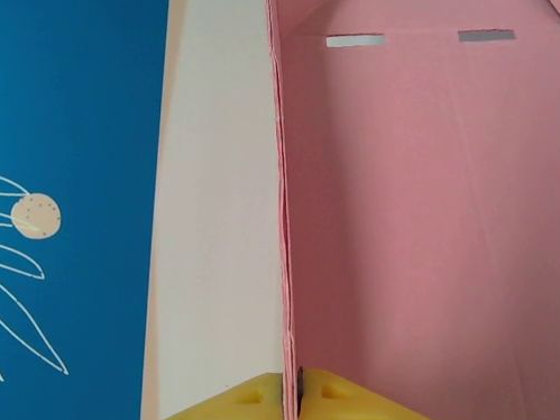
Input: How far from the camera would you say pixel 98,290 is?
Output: About 365 mm from the camera.
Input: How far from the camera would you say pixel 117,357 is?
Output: About 371 mm from the camera.
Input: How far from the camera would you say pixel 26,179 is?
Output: About 347 mm from the camera.
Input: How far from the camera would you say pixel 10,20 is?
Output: About 340 mm from the camera.
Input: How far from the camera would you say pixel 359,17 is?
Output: About 159 mm from the camera.
